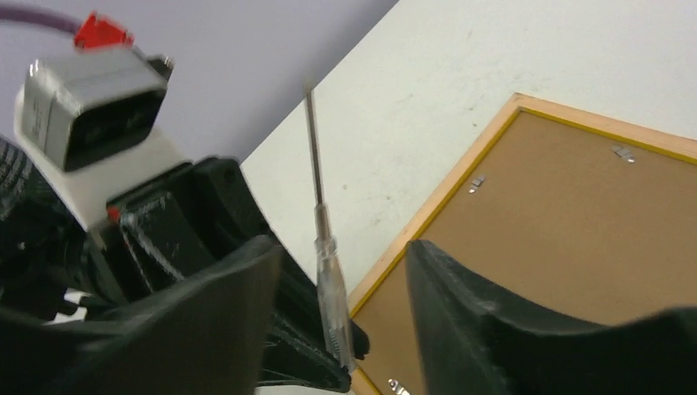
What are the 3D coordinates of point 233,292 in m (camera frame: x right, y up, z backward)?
(-0.027, -0.022, -0.089)

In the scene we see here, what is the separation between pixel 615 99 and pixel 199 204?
386mm

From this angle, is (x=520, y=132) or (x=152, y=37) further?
(x=152, y=37)

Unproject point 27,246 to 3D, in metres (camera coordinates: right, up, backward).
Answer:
(-0.172, -0.026, -0.204)

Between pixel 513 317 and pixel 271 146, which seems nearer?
pixel 513 317

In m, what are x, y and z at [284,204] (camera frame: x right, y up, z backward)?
(-0.092, -0.010, -0.555)

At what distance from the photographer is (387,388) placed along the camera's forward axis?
1.115 feet

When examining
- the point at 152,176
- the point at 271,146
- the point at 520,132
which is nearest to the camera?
the point at 152,176

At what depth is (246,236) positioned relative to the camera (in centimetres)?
19.4

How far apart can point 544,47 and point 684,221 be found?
0.824 feet

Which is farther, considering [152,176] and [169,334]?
[152,176]

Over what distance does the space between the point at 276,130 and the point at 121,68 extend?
0.518 m

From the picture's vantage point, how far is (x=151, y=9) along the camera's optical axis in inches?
20.71

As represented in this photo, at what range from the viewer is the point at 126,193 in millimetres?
173

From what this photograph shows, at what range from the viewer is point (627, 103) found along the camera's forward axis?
357mm

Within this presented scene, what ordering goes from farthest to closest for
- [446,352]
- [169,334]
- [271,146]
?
[271,146]
[446,352]
[169,334]

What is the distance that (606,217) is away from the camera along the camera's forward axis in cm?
31.1

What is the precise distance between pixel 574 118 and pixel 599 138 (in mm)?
31

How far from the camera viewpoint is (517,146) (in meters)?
0.389

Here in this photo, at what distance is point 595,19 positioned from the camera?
42.2 centimetres

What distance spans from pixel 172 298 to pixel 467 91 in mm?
458

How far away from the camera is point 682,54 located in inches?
13.83

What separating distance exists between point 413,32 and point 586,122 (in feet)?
1.057
